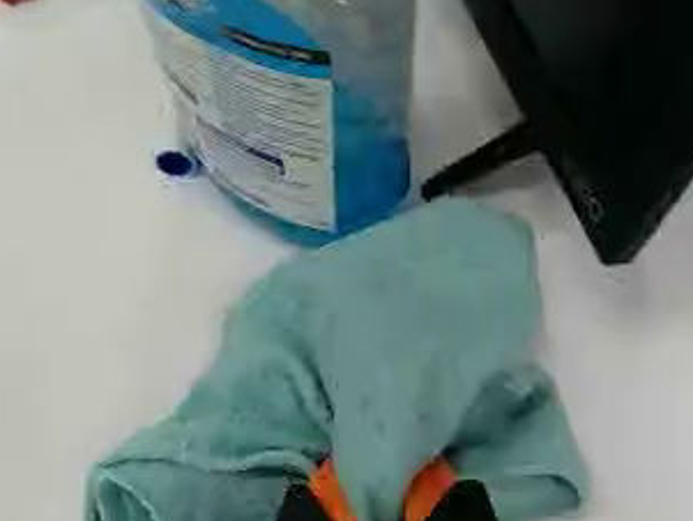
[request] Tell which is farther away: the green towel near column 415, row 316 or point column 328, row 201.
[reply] point column 328, row 201
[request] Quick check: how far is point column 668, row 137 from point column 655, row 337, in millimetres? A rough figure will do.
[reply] 101
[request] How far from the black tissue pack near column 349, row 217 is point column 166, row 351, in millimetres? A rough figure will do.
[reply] No black tissue pack visible.
